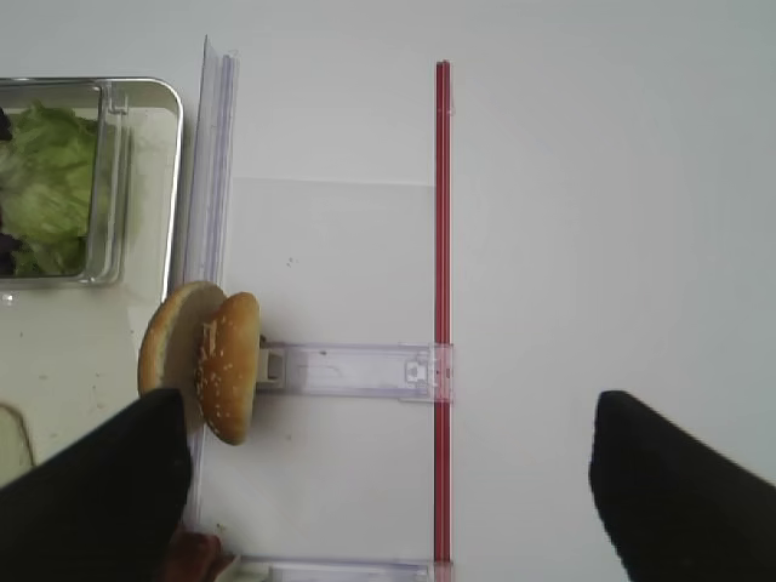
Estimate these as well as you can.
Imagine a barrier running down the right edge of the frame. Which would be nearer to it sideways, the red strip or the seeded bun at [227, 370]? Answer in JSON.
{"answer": "the red strip"}
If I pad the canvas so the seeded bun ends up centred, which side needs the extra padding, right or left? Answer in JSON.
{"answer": "left"}
